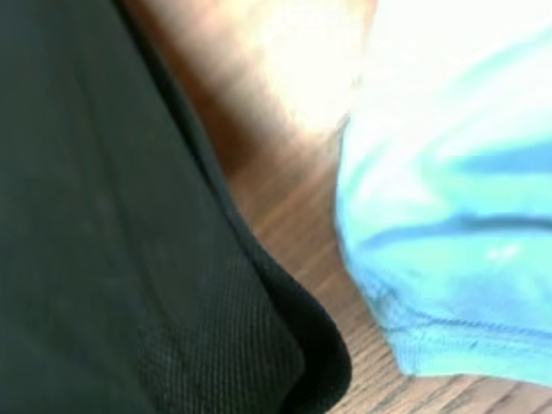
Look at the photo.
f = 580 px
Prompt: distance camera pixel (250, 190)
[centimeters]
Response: The camera is 22.5 centimeters from pixel (250, 190).

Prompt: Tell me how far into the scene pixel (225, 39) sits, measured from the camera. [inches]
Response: About 8.7 inches.

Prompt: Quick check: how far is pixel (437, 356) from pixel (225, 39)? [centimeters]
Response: About 14.2 centimeters apart.

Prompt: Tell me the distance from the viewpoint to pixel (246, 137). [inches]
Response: 8.8 inches.

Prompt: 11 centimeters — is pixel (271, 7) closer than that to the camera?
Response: no

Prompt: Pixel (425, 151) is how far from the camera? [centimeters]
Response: It's about 20.7 centimeters away.

